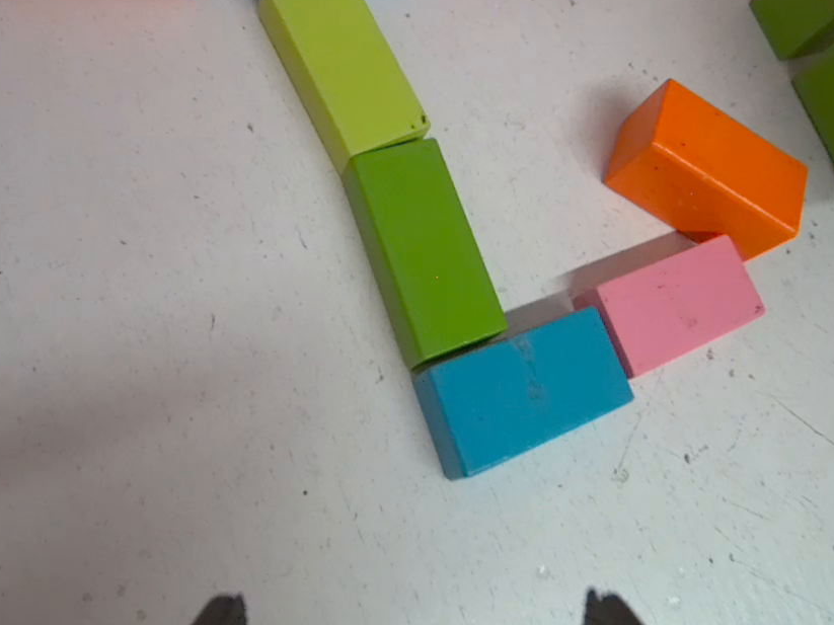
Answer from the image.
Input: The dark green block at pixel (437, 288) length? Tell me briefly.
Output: My estimate is 2.4 in.
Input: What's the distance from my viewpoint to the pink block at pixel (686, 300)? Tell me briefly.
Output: Approximately 8.6 in.
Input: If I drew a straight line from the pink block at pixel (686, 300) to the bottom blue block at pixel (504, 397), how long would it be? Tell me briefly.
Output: My estimate is 2.9 in.
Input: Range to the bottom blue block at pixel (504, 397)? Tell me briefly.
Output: The depth is 7.4 in.
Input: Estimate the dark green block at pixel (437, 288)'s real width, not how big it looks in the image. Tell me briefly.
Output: The dark green block at pixel (437, 288): about 1.2 in.
